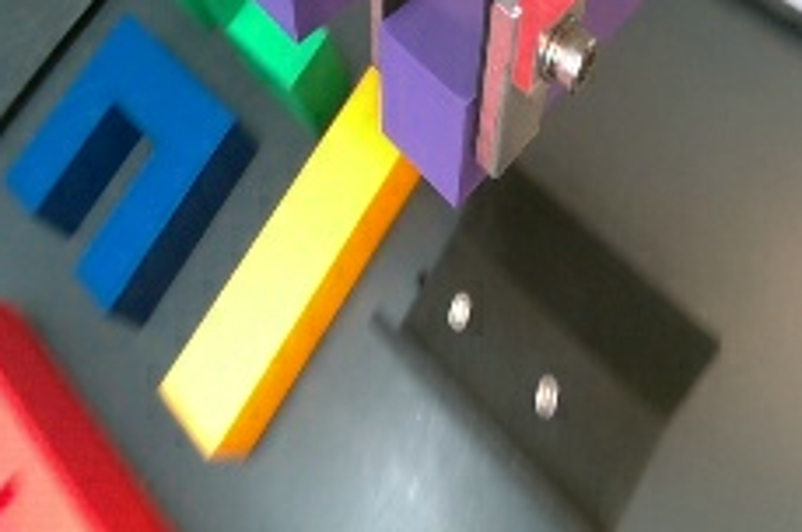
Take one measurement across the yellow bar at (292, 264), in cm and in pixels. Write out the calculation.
Actual span ≈ 5.0 cm
Edges: (257, 241), (345, 299)
Apparent span = √((345 − 257)² + (299 − 241)²) = 105 px
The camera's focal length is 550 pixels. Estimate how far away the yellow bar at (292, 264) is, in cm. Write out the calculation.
Depth = focal length × actual span ÷ apparent span = 550 × 5.0 ÷ 105 = 26.2 cm
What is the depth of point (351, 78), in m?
0.328
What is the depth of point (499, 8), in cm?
11.7
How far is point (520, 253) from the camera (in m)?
0.268
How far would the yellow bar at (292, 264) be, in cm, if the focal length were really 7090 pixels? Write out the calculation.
Depth = focal length × actual span ÷ apparent span = 7090 × 5.0 ÷ 105 = 337.6 cm
